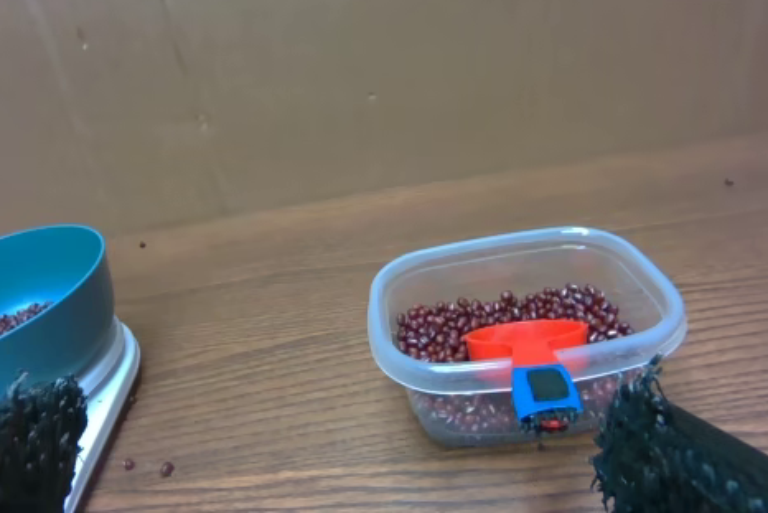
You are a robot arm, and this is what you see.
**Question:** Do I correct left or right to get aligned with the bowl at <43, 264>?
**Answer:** Left.

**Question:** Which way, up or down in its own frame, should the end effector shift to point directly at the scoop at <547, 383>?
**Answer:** Down.

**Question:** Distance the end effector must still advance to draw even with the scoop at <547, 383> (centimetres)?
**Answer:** 8.4 centimetres.

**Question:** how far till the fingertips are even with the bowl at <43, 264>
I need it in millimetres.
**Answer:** 300 millimetres.

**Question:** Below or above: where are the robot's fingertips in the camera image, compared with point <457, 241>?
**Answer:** Below.

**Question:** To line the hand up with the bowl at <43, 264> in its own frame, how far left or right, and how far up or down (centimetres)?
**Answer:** 24.9 centimetres to the left and 14.5 centimetres down.

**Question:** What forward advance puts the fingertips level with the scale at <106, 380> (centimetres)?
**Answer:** 21.5 centimetres.

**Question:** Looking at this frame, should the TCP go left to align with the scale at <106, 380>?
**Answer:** Yes.

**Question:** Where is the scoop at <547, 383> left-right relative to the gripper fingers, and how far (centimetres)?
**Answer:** 7.4 centimetres to the right.

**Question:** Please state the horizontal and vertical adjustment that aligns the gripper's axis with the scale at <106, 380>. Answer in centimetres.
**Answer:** 17.0 centimetres to the left and 18.8 centimetres down.

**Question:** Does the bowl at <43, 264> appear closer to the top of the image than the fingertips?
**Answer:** Yes.

